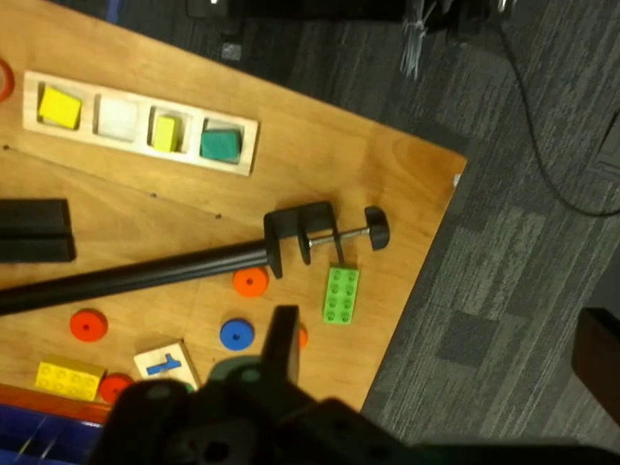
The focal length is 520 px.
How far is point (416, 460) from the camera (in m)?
0.081
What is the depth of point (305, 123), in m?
0.509
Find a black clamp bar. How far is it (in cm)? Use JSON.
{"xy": [170, 274], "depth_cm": 51.8}
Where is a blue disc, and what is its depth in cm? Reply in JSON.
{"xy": [237, 335], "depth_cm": 58.2}
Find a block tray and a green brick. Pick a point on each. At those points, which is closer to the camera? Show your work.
Block tray: pixel (133, 144), depth ≈ 49.7 cm
Green brick: pixel (341, 295), depth ≈ 56.4 cm
Compare the depths: 49.7 < 56.4
Answer: block tray
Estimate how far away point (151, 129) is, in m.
0.497
